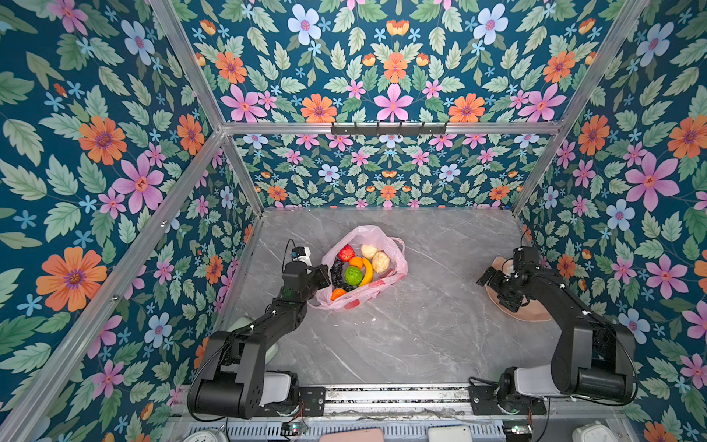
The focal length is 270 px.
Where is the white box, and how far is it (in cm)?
(460, 432), 68.9 cm
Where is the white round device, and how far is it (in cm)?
(596, 431), 68.0 cm
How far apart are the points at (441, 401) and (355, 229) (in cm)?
59.4
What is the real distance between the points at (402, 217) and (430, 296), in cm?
40.0
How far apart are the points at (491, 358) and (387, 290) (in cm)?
38.8
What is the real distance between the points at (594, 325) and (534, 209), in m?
0.80
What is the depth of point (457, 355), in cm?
84.1
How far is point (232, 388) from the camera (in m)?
0.43
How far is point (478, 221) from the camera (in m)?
1.19
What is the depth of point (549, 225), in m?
1.05
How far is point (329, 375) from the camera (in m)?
0.80
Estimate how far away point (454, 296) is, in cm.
96.8
